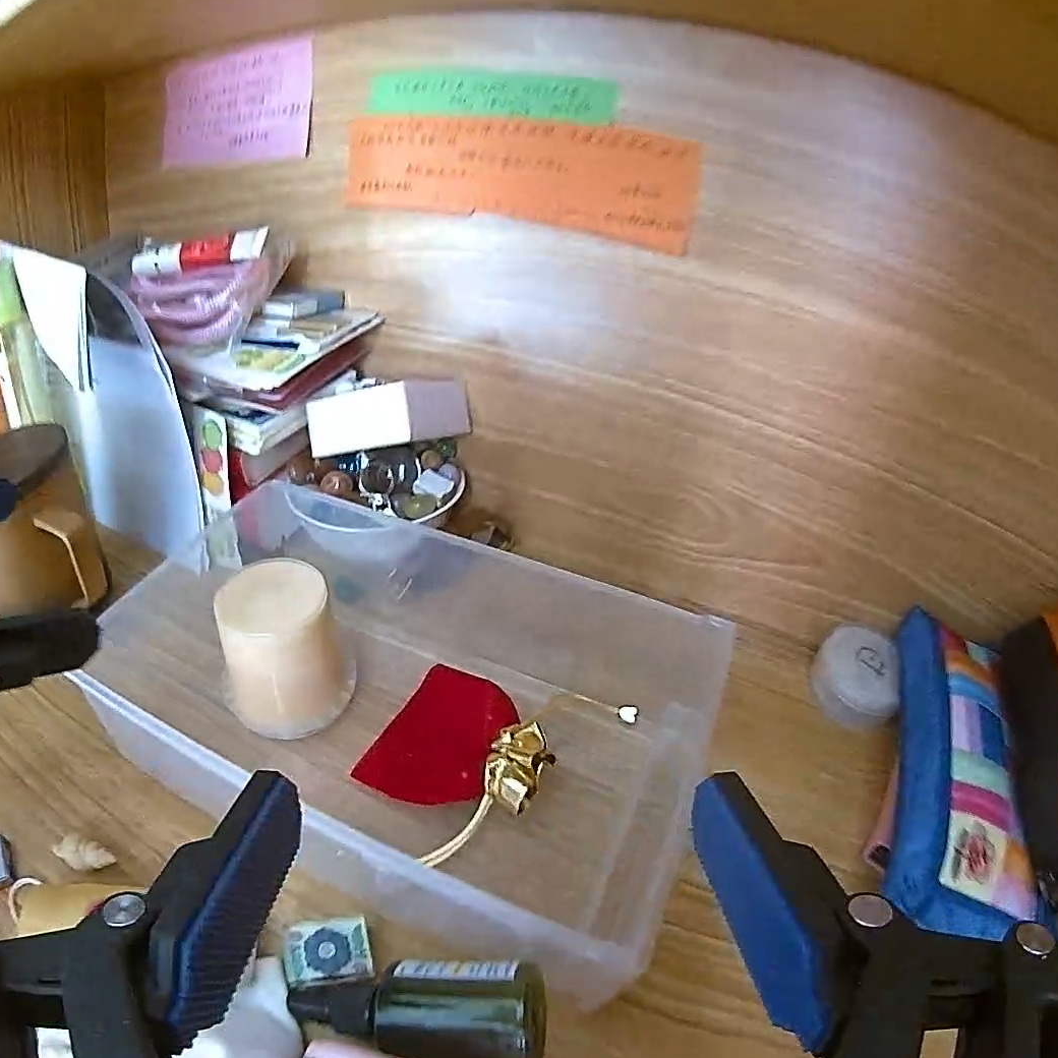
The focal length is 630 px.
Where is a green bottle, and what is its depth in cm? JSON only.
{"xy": [437, 1014], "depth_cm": 17.4}
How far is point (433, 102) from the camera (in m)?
0.258
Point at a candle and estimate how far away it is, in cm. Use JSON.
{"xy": [290, 669], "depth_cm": 26.8}
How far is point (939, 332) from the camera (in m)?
0.230
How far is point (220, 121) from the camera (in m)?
0.299
